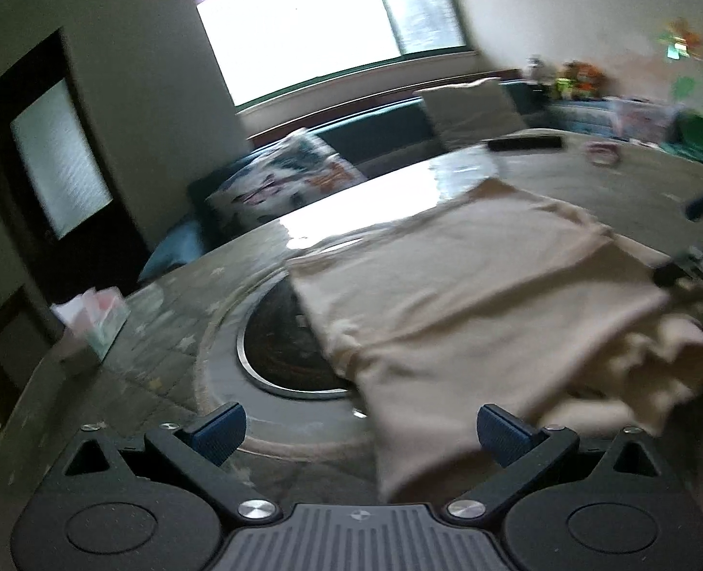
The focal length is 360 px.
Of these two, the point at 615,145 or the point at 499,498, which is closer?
the point at 499,498

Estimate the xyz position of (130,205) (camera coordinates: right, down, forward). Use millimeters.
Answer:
(-1238, -478, 1725)

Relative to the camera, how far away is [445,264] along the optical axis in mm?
310

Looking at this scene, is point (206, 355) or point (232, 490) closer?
point (232, 490)

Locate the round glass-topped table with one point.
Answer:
(166,327)

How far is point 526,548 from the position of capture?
4.0 centimetres

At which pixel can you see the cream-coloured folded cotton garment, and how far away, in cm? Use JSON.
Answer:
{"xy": [481, 308], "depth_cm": 22.3}

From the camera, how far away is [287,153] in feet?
5.329

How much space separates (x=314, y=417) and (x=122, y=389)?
0.791 ft

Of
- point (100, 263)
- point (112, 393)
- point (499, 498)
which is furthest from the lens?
point (100, 263)

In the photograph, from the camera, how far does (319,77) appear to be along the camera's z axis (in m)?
2.407

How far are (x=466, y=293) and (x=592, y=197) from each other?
0.235 m

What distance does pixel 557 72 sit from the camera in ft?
6.068

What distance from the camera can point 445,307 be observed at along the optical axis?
261 millimetres

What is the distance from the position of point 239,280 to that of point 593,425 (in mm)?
404

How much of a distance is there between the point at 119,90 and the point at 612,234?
2.173 m

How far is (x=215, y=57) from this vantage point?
1.572m

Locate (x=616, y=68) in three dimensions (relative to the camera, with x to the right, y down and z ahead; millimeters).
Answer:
(1517, -1337, 1390)

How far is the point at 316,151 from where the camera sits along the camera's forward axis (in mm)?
1643
